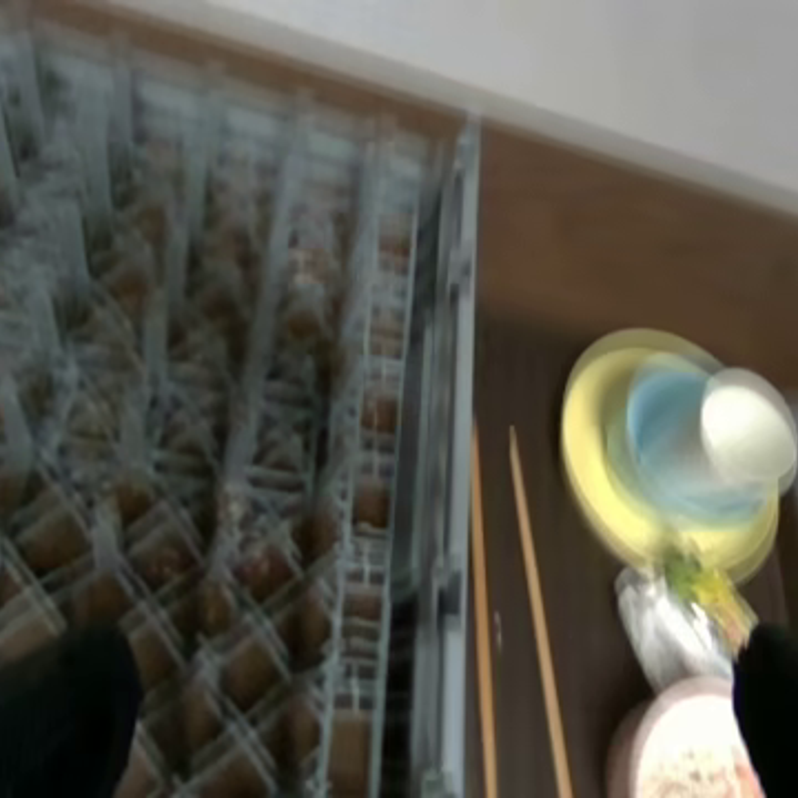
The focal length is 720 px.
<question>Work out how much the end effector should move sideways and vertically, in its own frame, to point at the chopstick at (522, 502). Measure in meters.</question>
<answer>Aligning the claw with the chopstick at (522, 502) in the gripper's frame takes 0.057 meters to the right and 0.200 meters down.</answer>
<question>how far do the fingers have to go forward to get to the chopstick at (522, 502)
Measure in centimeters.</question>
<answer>Around 33.1 centimeters forward.</answer>
